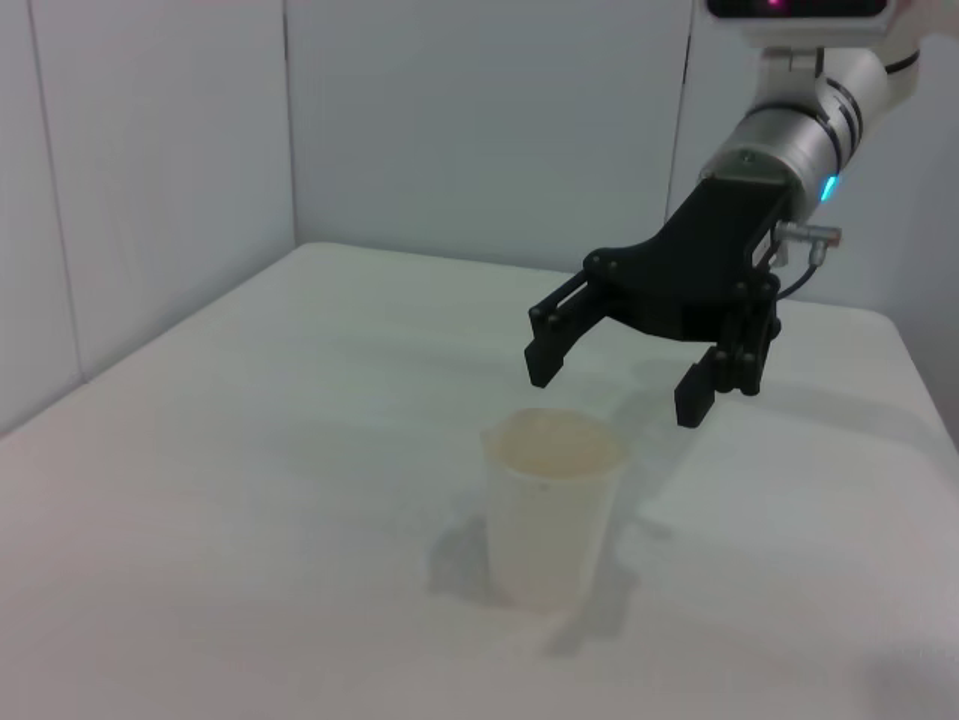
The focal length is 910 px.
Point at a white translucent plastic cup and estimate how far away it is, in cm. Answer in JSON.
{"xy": [553, 512], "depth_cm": 41.2}
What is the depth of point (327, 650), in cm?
41.5
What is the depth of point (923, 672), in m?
0.429
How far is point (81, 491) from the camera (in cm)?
51.9
